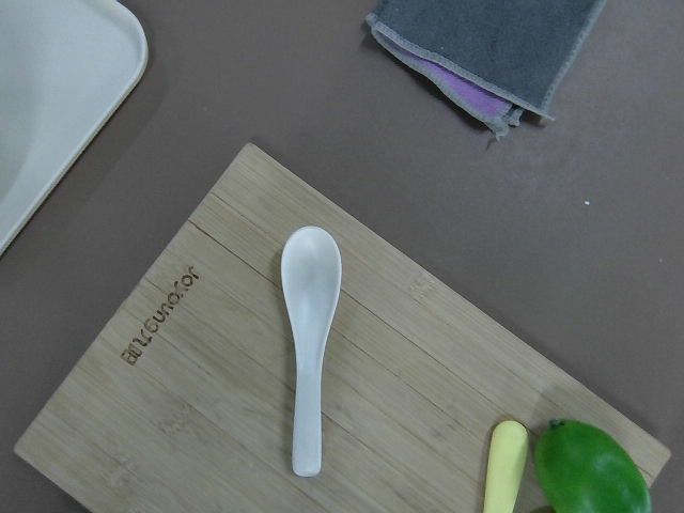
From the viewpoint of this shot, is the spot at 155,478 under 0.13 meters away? No.
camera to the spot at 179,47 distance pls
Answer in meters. 0.335
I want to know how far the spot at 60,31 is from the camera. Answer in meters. 0.333
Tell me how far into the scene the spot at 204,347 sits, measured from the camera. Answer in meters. 0.304
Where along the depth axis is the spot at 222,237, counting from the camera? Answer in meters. 0.309
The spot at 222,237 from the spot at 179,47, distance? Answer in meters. 0.137
